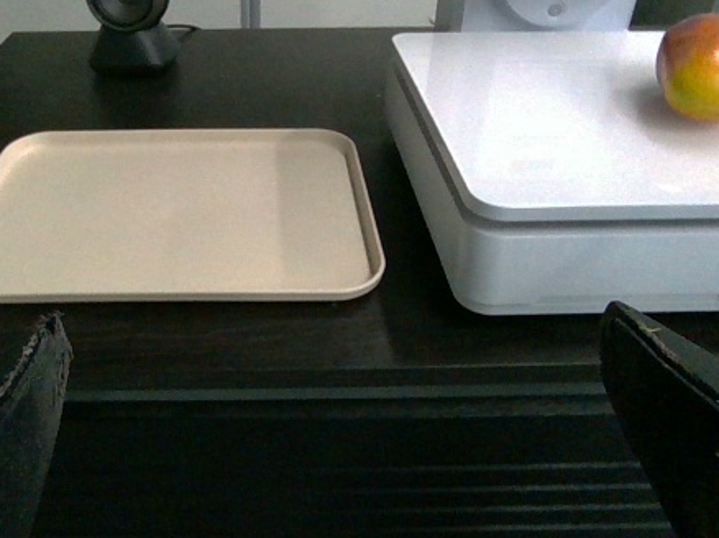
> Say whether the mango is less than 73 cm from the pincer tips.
yes
